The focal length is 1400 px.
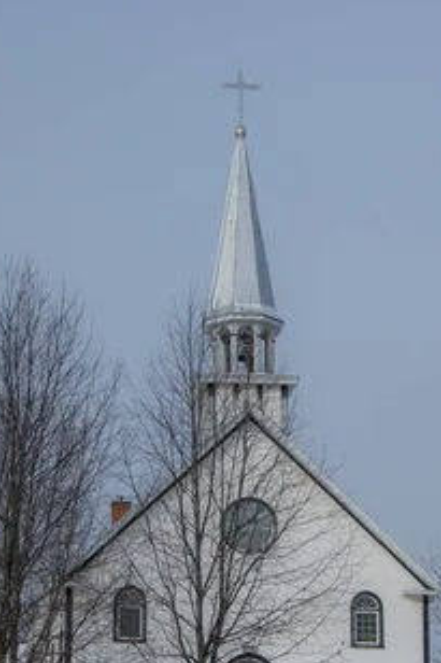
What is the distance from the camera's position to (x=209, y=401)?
87.2ft

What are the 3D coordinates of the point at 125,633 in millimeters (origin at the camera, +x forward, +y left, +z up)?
(32204, 2207, -7026)

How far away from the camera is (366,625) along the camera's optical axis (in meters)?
33.1

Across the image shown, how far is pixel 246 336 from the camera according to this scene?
1501 inches

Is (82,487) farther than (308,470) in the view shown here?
No

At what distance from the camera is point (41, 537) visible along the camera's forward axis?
76.9 feet

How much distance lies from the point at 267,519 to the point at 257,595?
5.81 feet

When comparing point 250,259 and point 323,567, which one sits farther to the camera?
point 250,259

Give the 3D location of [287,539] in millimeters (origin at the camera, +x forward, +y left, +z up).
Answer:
(33250, -1596, -4960)

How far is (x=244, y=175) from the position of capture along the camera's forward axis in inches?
1665

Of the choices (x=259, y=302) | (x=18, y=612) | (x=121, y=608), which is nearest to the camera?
(x=18, y=612)

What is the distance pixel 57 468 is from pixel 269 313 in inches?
615

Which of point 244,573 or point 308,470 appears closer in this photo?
point 244,573

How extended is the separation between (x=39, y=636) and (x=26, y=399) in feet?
13.1

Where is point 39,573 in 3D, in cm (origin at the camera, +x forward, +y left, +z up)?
(2383, 311, -415)

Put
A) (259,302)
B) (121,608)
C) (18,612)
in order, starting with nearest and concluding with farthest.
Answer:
(18,612), (121,608), (259,302)

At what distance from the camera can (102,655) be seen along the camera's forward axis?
31507 millimetres

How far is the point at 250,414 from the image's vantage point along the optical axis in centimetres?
2978

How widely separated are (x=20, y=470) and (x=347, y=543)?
11794 mm

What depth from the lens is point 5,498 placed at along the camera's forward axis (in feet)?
76.2

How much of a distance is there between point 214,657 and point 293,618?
10.2 feet

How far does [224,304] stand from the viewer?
38753 mm

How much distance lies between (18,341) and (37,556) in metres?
3.73
